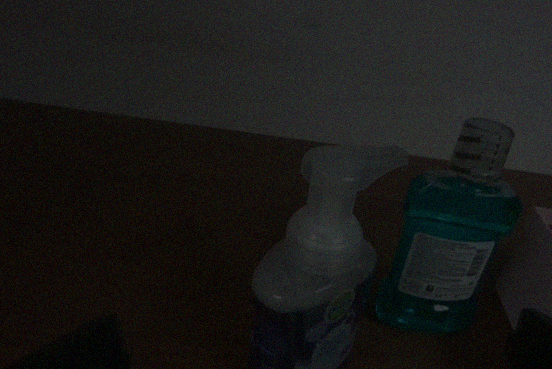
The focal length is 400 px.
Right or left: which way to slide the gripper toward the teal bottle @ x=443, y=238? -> Right
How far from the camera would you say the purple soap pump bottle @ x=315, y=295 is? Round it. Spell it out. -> Twenty-one centimetres
